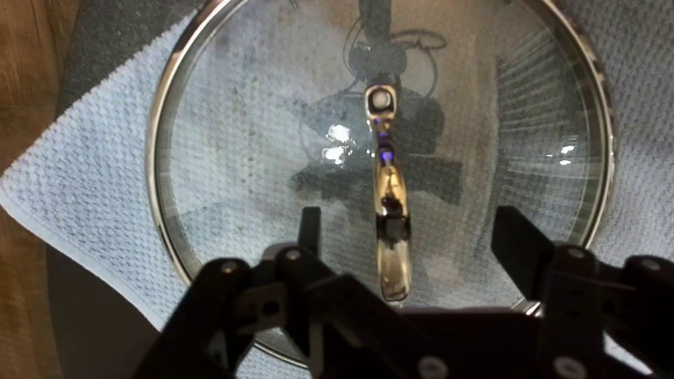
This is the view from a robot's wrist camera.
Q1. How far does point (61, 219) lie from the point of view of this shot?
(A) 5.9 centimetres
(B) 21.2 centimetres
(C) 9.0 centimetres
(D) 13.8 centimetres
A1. (B)

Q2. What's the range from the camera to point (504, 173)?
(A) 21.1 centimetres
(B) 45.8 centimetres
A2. (A)

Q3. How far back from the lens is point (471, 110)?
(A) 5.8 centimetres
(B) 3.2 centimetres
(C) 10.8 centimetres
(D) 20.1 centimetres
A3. (D)

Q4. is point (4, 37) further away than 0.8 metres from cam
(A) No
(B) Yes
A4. (B)

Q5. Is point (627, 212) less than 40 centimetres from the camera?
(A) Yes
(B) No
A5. (A)

